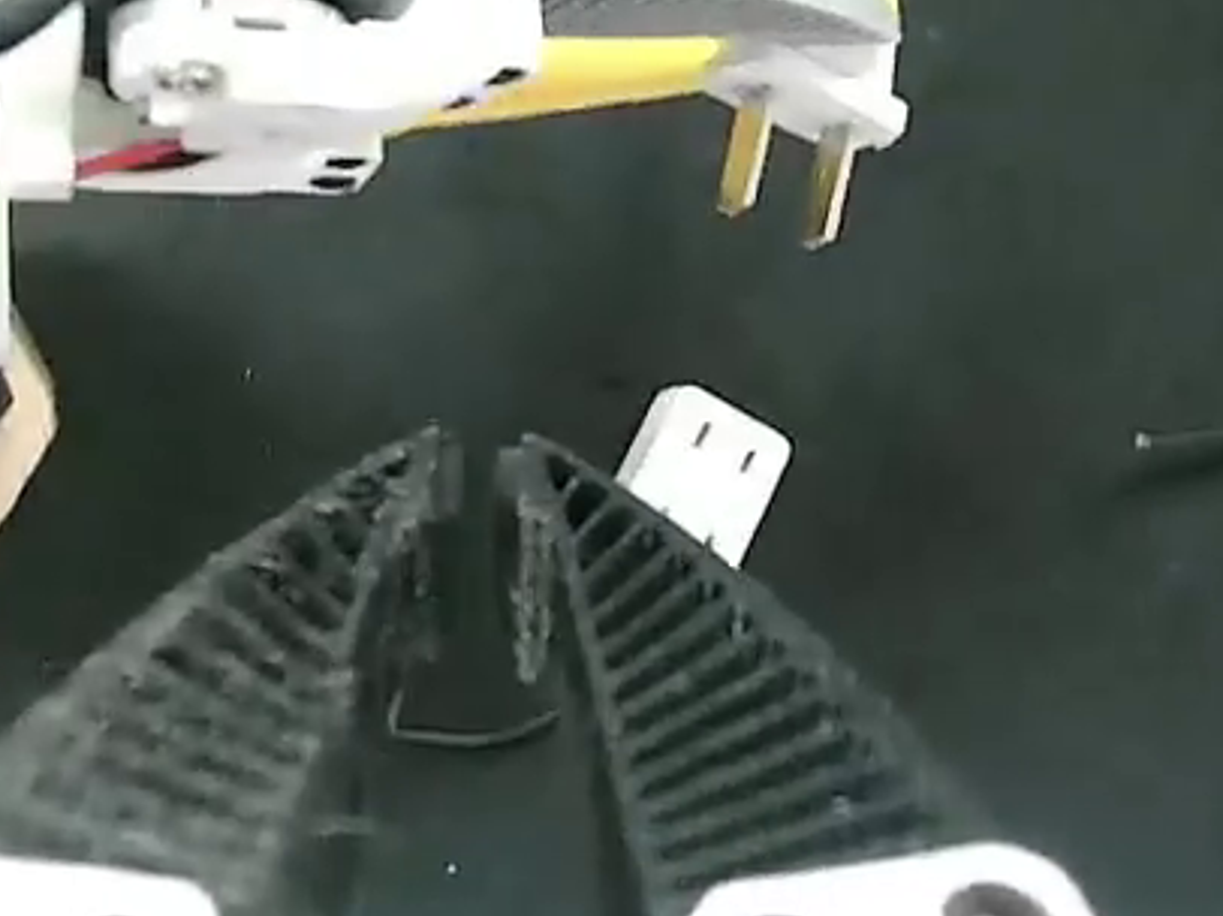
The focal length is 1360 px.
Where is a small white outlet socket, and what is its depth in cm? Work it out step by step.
Location: (703, 468)
Edges: (637, 430), (771, 506)
Span in pixels = √((771 − 637)² + (506 − 430)²) = 154 px
Real span ≈ 3.6 cm
Distance from the camera = focal length × real span / span in pixels = 1360 × 3.6 / 154 = 31.8 cm
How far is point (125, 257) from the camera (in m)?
0.310
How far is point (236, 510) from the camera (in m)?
0.303
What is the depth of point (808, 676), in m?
0.098
